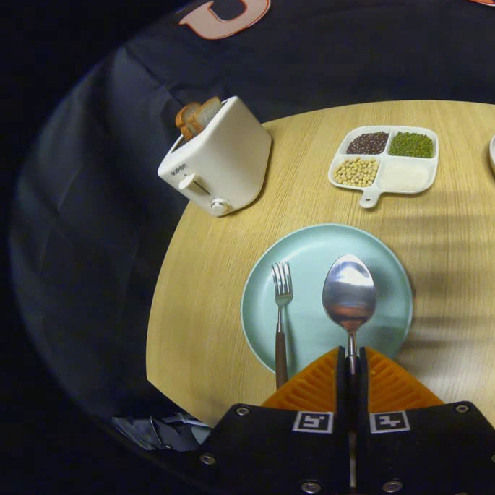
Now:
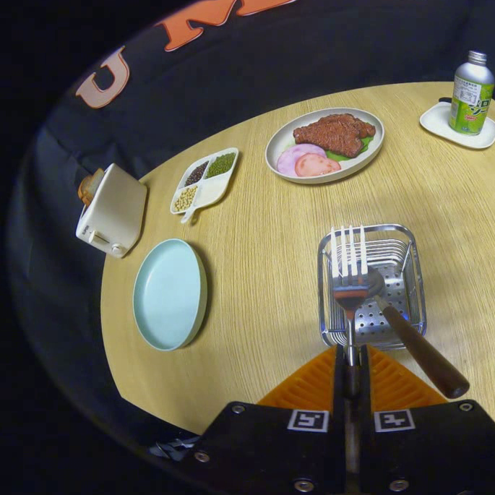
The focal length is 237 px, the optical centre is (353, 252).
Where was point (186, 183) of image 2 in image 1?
[351, 149]
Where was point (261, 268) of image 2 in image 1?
[486, 304]
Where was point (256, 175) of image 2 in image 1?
[468, 178]
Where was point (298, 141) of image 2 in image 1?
out of view
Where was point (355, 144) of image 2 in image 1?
out of view
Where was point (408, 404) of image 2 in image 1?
on the gripper
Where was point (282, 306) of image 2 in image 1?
out of view
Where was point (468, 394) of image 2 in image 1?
out of view
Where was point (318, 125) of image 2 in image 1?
out of view
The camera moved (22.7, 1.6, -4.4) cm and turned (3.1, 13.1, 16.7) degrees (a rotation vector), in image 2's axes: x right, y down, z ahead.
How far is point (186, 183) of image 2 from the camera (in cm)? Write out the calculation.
Same point in image 1: (351, 149)
Lens distortion: too large to triangulate
Depth by eye ≈ 40.0 cm
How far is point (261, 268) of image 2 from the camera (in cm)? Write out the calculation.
Same point in image 1: (486, 304)
Lens distortion: too large to triangulate
Depth by eye ≈ 29.5 cm
